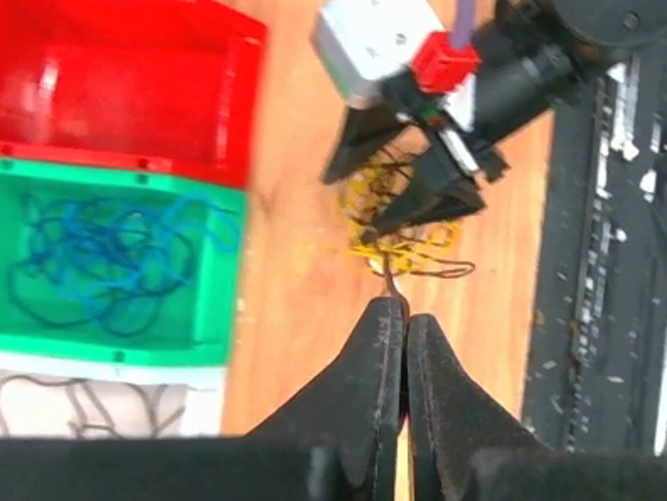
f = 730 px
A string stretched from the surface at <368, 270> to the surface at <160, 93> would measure 20 centimetres.
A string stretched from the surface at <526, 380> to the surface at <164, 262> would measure 28 centimetres.
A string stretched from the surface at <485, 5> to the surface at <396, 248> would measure 20 centimetres.
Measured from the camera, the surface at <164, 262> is 55 centimetres away.
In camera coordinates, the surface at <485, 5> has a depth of 54 centimetres.
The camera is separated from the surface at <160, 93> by 56 centimetres.
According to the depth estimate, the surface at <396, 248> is 52 centimetres from the camera.
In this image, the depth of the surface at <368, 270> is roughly 54 centimetres.
